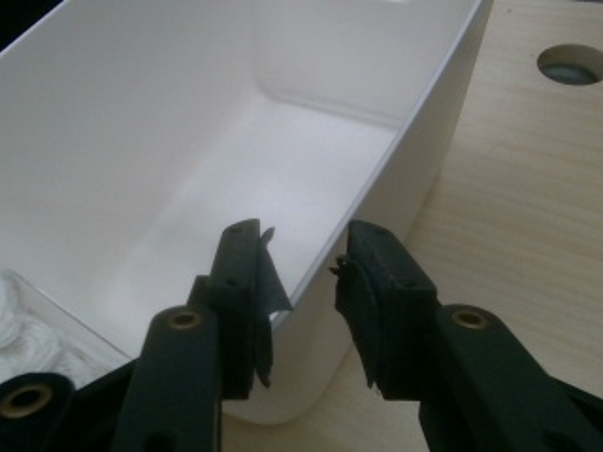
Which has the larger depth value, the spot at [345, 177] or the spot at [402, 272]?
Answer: the spot at [345, 177]
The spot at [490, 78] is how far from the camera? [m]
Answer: around 0.336 meters
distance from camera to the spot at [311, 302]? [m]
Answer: around 0.115 meters
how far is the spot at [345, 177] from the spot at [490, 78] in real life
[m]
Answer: around 0.149 meters
